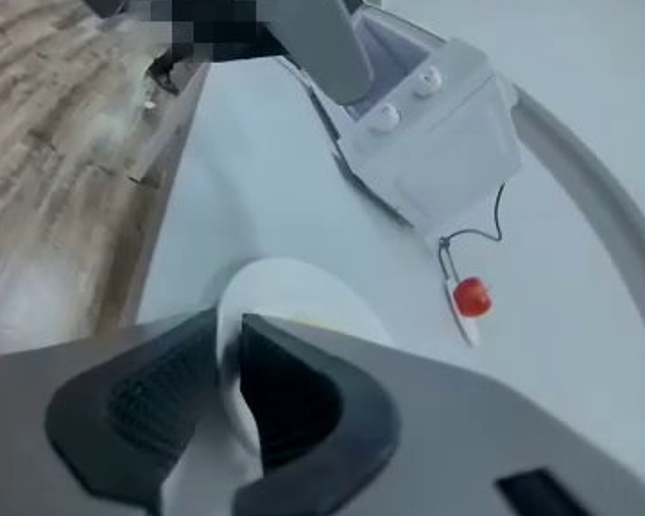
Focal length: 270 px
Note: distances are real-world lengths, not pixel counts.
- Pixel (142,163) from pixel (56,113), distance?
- 18.5 in
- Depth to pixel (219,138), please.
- 7.8 in
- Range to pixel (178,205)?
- 5.4 in
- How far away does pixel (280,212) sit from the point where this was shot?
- 8.9 in
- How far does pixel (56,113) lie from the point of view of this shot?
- 25.4 in
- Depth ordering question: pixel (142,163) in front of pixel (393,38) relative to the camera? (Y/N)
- N
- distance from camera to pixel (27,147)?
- 20.7 in
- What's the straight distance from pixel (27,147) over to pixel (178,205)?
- 41.7 in
